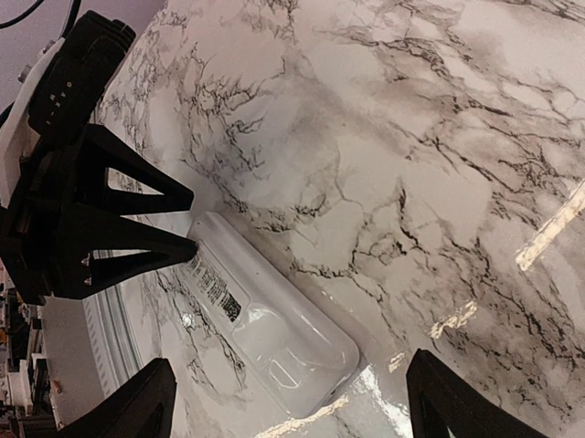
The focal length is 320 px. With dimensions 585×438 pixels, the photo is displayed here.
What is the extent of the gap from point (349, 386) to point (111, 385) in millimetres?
290

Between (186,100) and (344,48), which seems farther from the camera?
(186,100)

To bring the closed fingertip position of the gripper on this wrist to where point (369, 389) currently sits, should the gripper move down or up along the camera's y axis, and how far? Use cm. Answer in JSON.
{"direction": "down", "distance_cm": 2.6}

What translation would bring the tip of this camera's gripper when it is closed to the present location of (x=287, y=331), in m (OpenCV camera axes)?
(-0.001, -0.001, 0.038)

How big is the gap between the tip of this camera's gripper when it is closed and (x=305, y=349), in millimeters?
32

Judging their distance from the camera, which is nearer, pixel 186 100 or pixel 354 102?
pixel 354 102

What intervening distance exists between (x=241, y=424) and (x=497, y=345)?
149 millimetres

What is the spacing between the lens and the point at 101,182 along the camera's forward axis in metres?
0.172

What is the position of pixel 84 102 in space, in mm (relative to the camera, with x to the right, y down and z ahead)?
(-73, -42, 94)

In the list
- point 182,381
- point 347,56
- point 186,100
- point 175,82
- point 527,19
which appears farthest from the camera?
point 175,82

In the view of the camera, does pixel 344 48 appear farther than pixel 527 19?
Yes

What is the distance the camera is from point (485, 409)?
0.183ft

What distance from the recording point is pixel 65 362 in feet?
1.350

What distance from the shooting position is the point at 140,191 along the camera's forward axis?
11.49 inches

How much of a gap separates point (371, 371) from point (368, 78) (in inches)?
5.72

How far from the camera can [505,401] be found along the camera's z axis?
0.284ft

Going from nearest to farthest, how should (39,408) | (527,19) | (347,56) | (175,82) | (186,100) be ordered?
(527,19), (347,56), (186,100), (175,82), (39,408)

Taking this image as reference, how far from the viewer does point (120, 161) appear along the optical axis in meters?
0.164

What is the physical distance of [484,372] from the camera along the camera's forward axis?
9.5cm

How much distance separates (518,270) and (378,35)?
5.55 inches

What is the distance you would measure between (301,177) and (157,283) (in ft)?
0.508

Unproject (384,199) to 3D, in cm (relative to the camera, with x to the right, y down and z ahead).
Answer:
(4.5, -0.8, 13.8)

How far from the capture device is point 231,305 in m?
0.152

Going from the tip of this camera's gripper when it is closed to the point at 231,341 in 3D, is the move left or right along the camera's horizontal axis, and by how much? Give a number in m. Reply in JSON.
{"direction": "left", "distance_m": 0.030}

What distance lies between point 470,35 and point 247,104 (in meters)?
0.150

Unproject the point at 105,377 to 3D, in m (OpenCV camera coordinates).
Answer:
(-0.207, 0.185, 0.290)

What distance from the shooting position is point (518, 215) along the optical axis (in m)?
0.099
